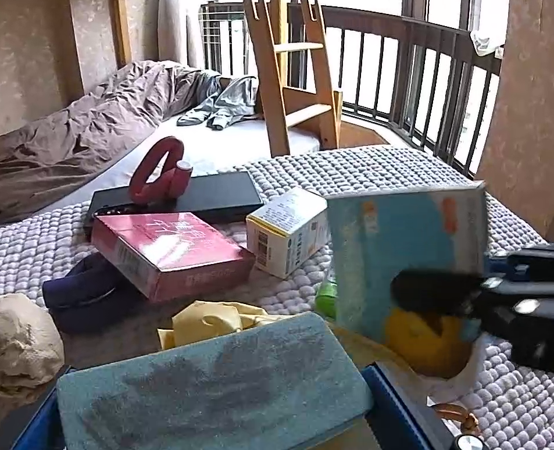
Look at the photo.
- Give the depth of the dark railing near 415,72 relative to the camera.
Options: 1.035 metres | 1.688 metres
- 1.688 metres
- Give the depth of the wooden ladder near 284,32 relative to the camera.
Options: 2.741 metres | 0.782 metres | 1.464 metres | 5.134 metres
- 1.464 metres
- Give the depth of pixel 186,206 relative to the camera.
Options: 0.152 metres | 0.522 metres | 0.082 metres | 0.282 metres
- 0.282 metres
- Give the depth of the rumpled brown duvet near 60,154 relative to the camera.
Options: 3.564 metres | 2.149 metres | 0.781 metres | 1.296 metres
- 1.296 metres
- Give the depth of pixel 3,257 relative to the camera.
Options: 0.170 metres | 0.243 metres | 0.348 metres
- 0.243 metres
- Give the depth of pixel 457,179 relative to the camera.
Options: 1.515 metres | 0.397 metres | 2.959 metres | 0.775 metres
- 0.397 metres
